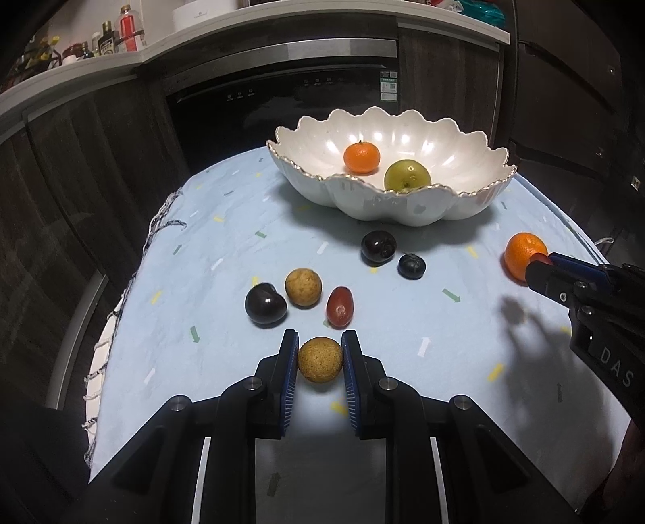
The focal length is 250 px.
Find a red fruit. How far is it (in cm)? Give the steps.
Position in the image: (341, 302)
Endpoints: (340, 286), (340, 327)
Apparent span = 327 - 286 = 41 px
True span ≈ 2.8 cm
Depth = focal length × true span / apparent span = 250 × 2.8 / 41 = 17.1 cm
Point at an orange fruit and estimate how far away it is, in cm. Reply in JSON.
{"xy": [361, 157], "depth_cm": 27.1}
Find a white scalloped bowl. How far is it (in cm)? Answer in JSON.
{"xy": [469, 173], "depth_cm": 25.5}
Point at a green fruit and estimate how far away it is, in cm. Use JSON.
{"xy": [406, 175], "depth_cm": 20.6}
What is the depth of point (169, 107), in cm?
44.1
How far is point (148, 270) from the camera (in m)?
0.210
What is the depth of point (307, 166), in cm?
28.8
